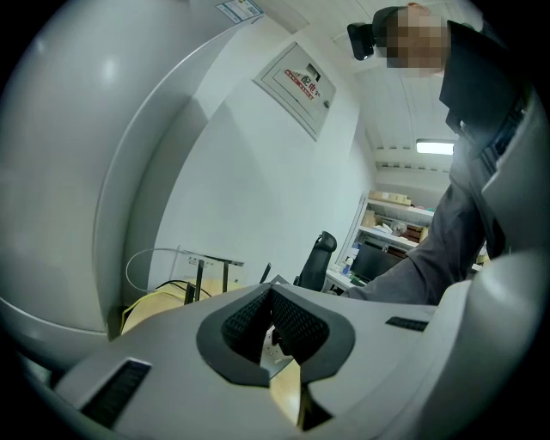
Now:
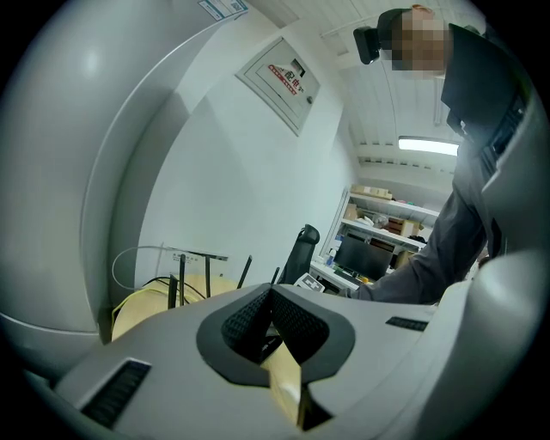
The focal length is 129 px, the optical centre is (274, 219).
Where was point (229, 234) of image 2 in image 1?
[246, 239]
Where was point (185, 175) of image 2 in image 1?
[204, 180]
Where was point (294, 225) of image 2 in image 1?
[312, 233]
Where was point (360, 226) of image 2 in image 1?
[378, 233]
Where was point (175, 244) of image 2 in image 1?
[192, 248]
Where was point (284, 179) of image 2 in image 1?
[303, 184]
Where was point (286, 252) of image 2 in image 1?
[304, 260]
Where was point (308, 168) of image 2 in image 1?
[327, 173]
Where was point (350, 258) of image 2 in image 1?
[366, 267]
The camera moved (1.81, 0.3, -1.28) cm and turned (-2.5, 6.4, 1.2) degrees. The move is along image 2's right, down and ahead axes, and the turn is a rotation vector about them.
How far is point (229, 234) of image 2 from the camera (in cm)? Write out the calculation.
In image 1: (246, 239)
Lens distortion: small
Without the rotation = (246, 239) rotated by (2.5, -6.4, -1.2) degrees = (231, 235)
Shift in x = 231 - 229 = 2 px, too small to triangulate
Depth ≈ 61.6 cm
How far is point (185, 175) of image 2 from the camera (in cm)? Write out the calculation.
In image 1: (204, 180)
Lens distortion: too large to triangulate
Depth ≈ 42.1 cm
